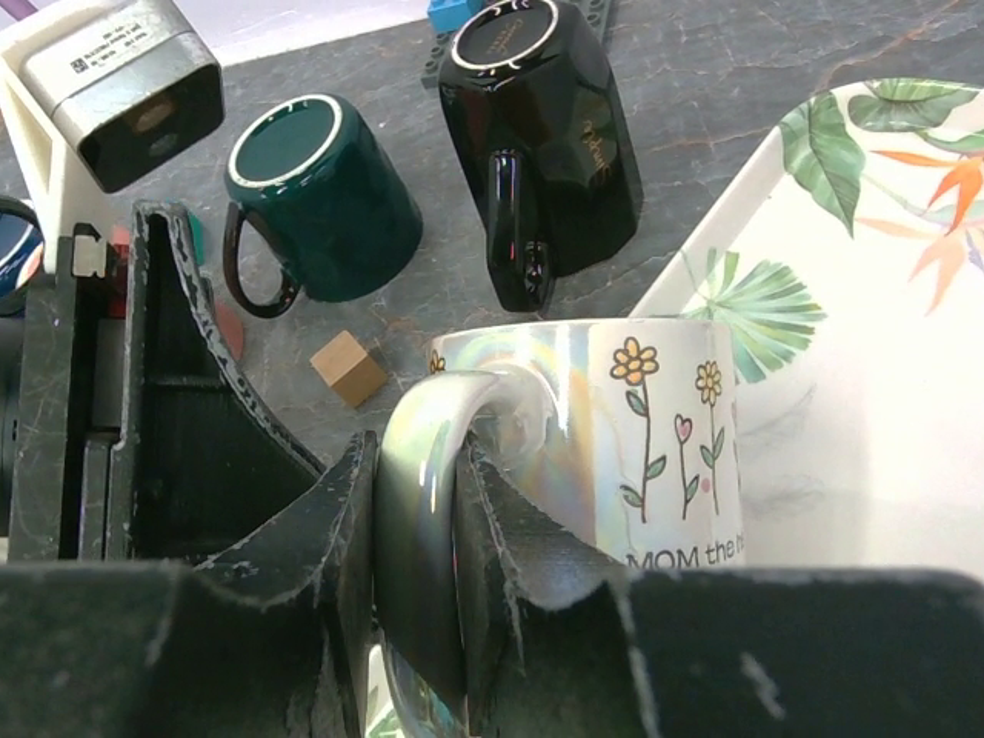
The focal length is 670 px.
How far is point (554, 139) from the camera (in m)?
0.279
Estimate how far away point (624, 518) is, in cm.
14.9
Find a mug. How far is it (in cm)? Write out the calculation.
Pixel: (320, 199)
Edges: (250, 127), (352, 297)
Span in pixels = √((352 - 250)² + (297 - 127)²) = 198 px
Physical span ≈ 10.8 cm
Depth = focal length · physical span / span in pixels = 670 · 10.8 / 198 = 36.5 cm
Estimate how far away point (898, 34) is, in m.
0.338
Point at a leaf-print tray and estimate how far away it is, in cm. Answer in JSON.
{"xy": [877, 254], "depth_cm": 27.5}
